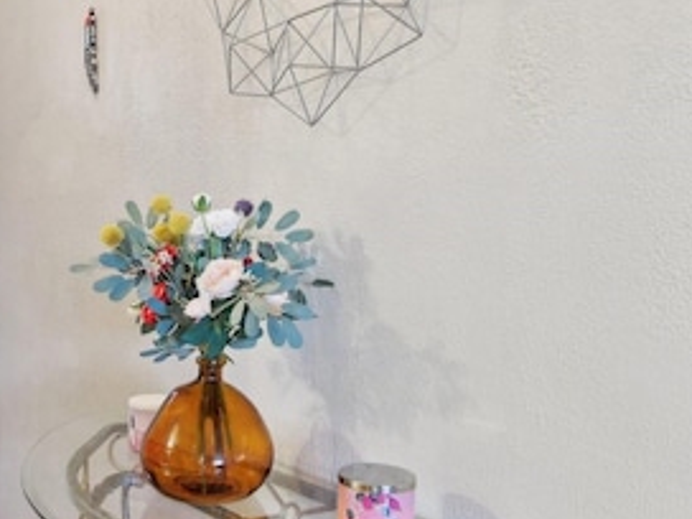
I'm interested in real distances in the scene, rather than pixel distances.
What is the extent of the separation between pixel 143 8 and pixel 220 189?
0.53 m

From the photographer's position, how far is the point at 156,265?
1084 mm

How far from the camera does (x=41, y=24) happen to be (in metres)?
2.12

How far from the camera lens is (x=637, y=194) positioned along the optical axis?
0.89 meters

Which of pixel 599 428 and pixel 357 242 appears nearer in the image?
pixel 599 428

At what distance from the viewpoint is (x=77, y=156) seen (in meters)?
1.95

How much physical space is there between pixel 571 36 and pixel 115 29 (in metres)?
1.22

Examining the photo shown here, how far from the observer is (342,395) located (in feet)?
4.11

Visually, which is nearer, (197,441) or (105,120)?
(197,441)

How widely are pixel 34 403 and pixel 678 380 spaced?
1817mm

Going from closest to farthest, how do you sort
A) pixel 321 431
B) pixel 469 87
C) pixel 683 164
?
pixel 683 164 → pixel 469 87 → pixel 321 431

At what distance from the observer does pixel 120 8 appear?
1.79 metres

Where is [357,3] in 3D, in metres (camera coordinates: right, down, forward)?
(0.01, -0.40, 1.20)

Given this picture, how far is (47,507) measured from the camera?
1127mm

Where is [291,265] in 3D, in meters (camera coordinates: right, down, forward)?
(-0.08, 0.01, 1.12)

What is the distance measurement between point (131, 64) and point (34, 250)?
0.71 meters

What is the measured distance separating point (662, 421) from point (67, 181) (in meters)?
1.61

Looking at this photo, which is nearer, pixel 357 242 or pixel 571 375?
pixel 571 375

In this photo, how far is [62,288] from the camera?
6.57 ft

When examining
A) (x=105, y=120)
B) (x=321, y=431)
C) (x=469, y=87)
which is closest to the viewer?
(x=469, y=87)

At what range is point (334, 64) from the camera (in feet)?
4.08

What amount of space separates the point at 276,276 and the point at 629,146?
474 mm

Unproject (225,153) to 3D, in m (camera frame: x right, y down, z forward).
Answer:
(-0.24, -0.21, 1.48)
